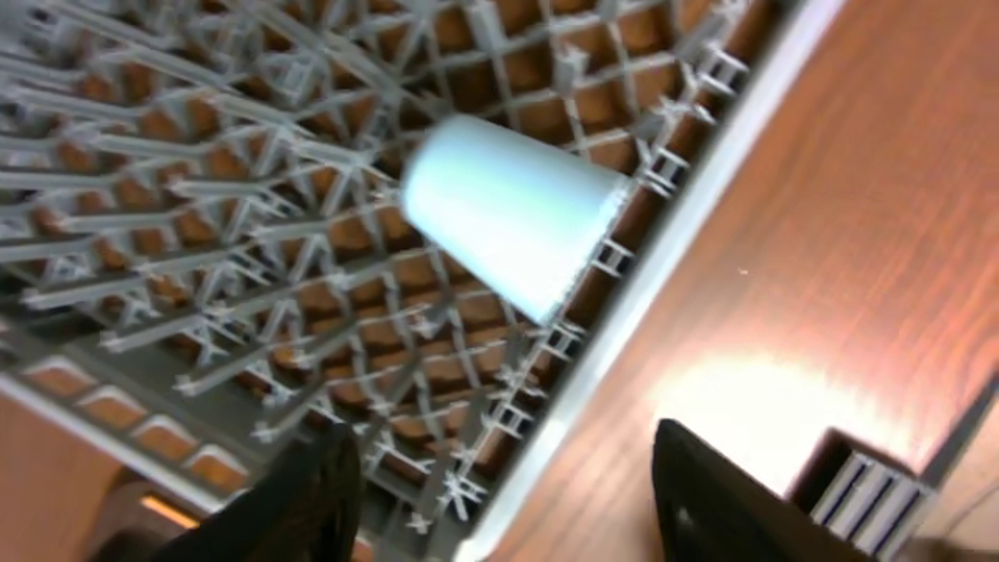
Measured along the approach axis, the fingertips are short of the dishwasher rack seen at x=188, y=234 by 11.1 in.
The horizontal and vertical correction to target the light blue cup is 0.2 in to the right and 0.4 in up.
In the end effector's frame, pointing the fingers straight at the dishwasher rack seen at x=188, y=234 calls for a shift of 9.1 in to the left and 2.2 in down.
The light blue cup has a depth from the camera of 8.1 in.
